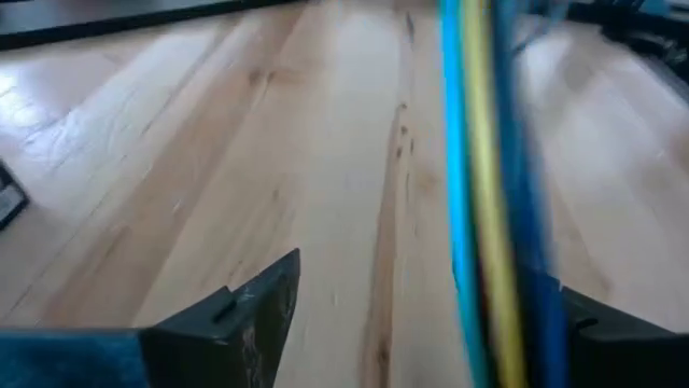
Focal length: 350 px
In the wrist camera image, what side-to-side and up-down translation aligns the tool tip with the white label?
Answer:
Left: 14.4 cm; up: 0.9 cm
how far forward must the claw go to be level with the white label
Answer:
Approximately 3.2 cm
